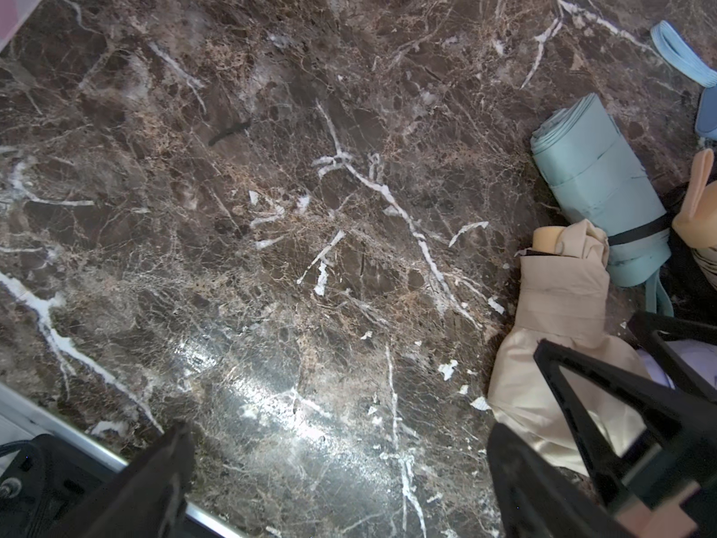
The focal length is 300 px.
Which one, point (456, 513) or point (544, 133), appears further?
point (456, 513)

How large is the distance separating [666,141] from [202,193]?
44.0 centimetres

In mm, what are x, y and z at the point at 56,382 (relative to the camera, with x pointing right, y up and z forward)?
(-229, -80, 211)

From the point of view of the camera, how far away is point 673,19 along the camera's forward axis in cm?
31.6

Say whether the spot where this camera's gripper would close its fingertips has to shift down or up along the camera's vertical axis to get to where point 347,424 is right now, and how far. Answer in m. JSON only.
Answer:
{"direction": "down", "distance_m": 0.075}

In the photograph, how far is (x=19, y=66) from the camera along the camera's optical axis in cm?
20.1

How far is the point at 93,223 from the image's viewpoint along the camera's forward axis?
21.3 cm

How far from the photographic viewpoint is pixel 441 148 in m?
0.269

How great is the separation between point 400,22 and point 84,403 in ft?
1.261

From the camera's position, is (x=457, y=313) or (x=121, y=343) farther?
(x=457, y=313)

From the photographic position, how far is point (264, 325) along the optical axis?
241mm

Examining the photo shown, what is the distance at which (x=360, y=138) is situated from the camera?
254mm

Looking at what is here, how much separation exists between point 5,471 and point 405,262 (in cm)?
33.2

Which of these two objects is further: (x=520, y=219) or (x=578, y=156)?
(x=520, y=219)

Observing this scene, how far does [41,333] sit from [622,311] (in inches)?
19.88

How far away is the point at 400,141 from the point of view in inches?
10.29

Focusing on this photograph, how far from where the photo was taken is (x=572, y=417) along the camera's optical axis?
0.160 m

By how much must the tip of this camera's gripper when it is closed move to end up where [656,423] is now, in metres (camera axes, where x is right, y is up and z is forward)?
(0.139, -0.015, 0.049)

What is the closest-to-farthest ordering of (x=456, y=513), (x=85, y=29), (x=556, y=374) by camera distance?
(x=556, y=374) < (x=85, y=29) < (x=456, y=513)

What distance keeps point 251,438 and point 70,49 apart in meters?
0.311

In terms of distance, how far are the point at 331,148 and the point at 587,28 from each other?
0.881 ft

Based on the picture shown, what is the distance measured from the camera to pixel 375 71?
25.5cm

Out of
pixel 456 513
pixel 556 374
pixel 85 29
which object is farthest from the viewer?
pixel 456 513

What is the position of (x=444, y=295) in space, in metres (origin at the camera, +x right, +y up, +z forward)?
(0.075, -0.022, 0.273)

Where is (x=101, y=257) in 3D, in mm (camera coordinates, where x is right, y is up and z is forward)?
(-196, 8, 215)

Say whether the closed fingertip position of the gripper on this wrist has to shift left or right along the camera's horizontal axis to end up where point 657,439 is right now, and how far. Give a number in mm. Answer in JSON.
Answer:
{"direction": "right", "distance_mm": 134}

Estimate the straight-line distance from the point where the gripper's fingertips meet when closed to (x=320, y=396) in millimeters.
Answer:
168
